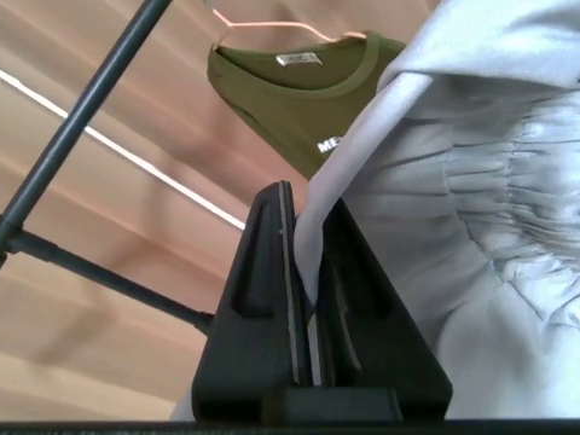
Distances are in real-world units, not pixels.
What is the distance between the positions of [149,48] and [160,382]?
0.667 m

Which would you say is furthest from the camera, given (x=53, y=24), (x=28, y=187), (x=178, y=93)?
(x=178, y=93)

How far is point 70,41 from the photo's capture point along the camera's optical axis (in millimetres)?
572

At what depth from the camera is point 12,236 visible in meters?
0.394

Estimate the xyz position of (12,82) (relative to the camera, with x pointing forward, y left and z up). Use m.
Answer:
(0.540, 0.401, 0.195)

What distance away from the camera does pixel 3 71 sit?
0.531 metres

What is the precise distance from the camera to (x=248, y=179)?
31.45 inches

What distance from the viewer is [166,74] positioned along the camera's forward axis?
25.94 inches

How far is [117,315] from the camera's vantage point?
75.8cm

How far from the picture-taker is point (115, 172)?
65.5 centimetres

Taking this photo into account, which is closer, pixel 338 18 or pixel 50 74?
pixel 50 74

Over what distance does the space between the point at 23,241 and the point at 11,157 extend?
25.2 cm

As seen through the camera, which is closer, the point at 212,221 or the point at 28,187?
the point at 28,187

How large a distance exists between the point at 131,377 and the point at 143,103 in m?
0.545

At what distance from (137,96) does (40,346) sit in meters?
0.473

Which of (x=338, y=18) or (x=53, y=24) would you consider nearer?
(x=53, y=24)

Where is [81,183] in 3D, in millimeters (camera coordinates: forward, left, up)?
(648, 356, 58)

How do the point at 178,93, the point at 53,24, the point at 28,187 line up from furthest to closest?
1. the point at 178,93
2. the point at 53,24
3. the point at 28,187

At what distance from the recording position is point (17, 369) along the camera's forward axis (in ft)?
2.160

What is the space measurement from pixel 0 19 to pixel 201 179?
0.368m

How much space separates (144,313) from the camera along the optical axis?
78.9 centimetres

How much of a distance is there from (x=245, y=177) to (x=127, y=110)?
0.259 meters

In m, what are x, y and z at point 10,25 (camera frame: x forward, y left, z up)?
(0.524, 0.393, 0.270)
